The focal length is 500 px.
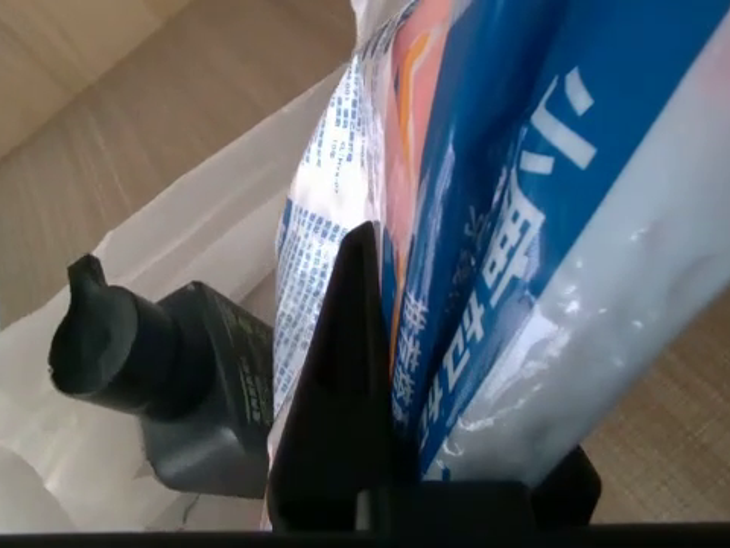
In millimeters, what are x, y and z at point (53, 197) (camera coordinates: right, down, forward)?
(-263, -65, 410)

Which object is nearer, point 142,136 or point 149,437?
point 149,437

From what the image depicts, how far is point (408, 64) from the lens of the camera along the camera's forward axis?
0.079m

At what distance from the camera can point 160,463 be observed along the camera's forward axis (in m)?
0.153

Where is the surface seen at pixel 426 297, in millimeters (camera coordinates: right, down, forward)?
(9, 3, 72)

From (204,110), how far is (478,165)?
37.6cm

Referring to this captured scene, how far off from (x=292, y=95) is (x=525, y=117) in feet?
1.079

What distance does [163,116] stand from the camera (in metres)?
0.409

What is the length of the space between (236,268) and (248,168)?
6.3cm

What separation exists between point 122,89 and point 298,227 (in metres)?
0.400

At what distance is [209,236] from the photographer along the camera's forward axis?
283 millimetres

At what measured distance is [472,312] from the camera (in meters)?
0.068

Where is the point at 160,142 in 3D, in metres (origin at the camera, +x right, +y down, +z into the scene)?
(-0.165, -0.106, 0.394)

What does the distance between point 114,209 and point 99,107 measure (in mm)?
138

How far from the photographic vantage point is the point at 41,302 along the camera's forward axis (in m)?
0.352

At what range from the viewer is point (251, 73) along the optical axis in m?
0.390

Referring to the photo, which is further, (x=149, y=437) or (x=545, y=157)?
(x=149, y=437)

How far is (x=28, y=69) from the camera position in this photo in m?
0.431

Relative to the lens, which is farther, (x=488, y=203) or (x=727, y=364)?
(x=727, y=364)

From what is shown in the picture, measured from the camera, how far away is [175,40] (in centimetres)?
45.2

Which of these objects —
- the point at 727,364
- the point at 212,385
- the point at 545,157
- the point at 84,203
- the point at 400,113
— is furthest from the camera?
the point at 84,203

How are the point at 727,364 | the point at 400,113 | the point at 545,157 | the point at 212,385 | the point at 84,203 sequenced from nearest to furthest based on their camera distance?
the point at 545,157, the point at 400,113, the point at 212,385, the point at 727,364, the point at 84,203

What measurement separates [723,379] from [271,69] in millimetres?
347
